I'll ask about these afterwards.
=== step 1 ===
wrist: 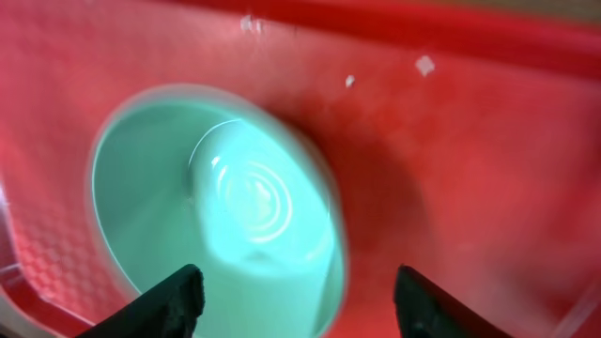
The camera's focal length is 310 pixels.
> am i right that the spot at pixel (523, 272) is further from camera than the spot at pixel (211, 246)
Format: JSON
{"answer": false}
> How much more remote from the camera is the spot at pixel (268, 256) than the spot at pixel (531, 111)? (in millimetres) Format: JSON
{"answer_mm": 49}
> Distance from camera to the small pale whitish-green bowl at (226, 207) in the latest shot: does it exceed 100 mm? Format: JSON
{"answer": true}
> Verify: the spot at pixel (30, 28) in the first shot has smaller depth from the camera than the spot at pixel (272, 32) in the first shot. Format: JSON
{"answer": false}
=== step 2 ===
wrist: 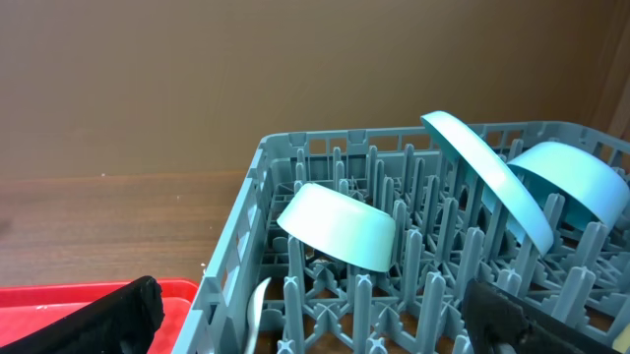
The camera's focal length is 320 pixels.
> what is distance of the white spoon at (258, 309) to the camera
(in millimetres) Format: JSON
{"answer_mm": 271}
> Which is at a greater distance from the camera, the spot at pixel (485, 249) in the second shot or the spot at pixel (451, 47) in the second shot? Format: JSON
{"answer": "spot at pixel (451, 47) in the second shot"}
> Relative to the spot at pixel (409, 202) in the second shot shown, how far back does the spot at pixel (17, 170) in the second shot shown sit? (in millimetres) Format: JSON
{"answer_mm": 172}
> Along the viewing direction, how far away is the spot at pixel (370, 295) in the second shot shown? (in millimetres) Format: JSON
{"answer_mm": 227}
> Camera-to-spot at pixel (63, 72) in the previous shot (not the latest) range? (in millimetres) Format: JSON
{"answer_mm": 188}
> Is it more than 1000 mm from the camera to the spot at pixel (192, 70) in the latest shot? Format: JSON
{"answer": false}
